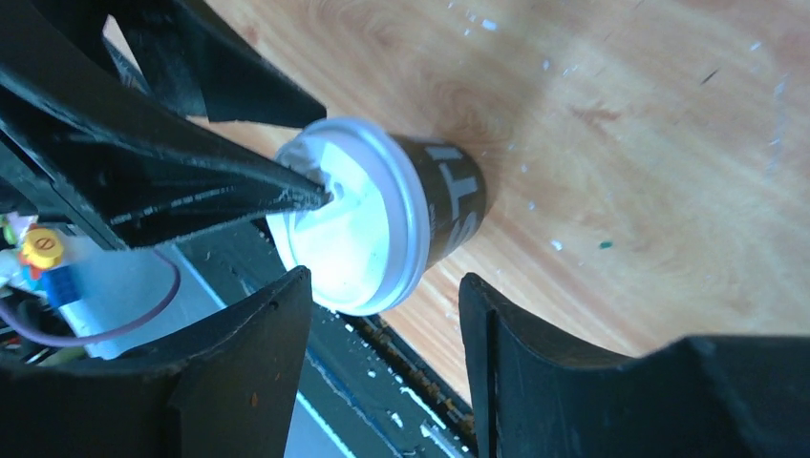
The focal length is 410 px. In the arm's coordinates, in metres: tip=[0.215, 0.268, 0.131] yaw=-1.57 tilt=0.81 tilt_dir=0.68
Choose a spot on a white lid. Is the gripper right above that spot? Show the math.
White lid: pixel (358, 240)
Spot straight below the gripper: (414, 259)
Gap right in the image ≈ -0.023 m
Gap up in the image ≈ 0.006 m
Image right, in the arm's axes = (cos(yaw), sin(yaw)) = (cos(-1.57), sin(-1.57)) = (0.001, -1.000)
Image up, in the arm's axes = (-sin(yaw), cos(yaw)) = (1.000, 0.001)
Move = gap right * image right + gap up * image up = -0.023 * (0.001, -1.000) + 0.006 * (1.000, 0.001) = (0.006, 0.023) m
Target = tip + move = (0.215, 0.268) + (0.006, 0.023) = (0.221, 0.291) m
Length of the move = sqrt(0.006^2 + 0.023^2) = 0.024 m
Lined up (within 0.02 m)? 0.024 >= 0.02, so no
